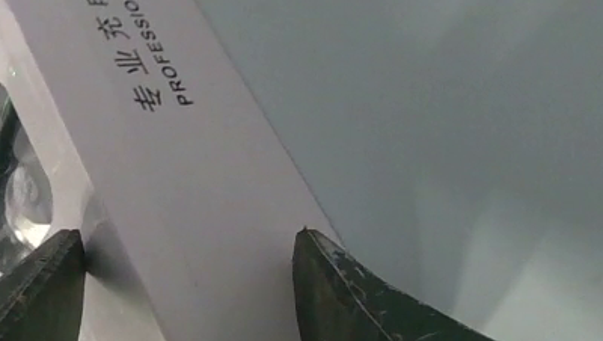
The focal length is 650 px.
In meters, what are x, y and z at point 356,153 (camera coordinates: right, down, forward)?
(0.013, -0.004, 0.165)

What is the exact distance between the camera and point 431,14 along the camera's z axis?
0.481 feet

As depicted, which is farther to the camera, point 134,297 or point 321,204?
point 321,204

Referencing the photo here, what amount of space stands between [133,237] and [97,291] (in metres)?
0.018

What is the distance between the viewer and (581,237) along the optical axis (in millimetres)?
133

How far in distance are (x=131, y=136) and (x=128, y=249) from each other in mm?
30

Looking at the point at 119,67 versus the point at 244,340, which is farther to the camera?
the point at 119,67

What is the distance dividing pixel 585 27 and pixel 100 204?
100 mm

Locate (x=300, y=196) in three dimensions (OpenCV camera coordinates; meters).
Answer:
(-0.001, 0.006, 0.162)

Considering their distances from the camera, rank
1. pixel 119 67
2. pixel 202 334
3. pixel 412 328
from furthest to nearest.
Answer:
pixel 119 67 > pixel 202 334 > pixel 412 328

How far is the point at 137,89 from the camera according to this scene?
15.6 centimetres

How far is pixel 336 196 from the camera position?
0.559 feet

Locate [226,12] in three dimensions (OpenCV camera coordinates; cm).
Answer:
(-2.2, -4.6, 18.8)

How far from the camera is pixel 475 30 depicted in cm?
14.1

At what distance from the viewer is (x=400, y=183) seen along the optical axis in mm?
158

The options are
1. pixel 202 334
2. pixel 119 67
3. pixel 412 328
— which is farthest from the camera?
pixel 119 67

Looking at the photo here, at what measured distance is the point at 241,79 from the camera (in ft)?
0.614

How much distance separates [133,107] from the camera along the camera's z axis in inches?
5.99

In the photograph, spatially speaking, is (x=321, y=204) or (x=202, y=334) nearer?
(x=202, y=334)

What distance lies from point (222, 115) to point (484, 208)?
6.6 cm

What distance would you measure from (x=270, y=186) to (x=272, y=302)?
31 mm

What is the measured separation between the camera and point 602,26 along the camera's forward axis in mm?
125

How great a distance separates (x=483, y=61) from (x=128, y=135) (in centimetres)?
7.8
